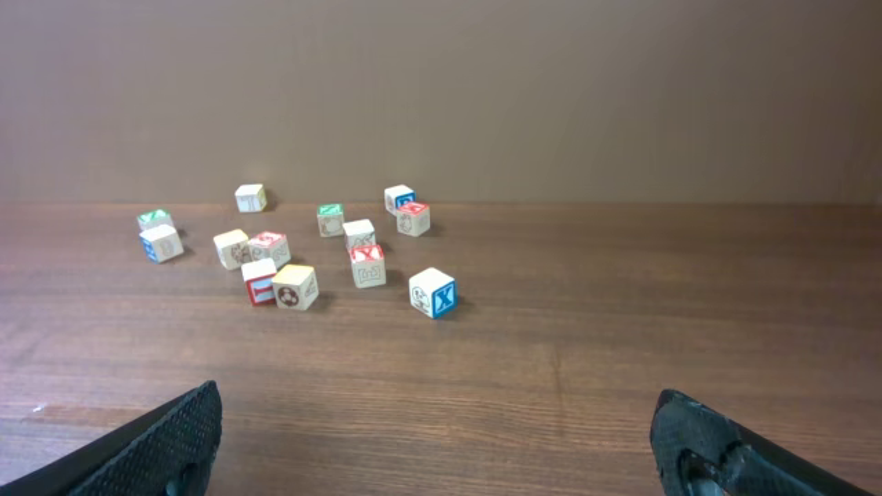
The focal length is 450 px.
What about the small wooden cube located at column 295, row 281, within 6 inches of the jaw tips?
Answer:
No.
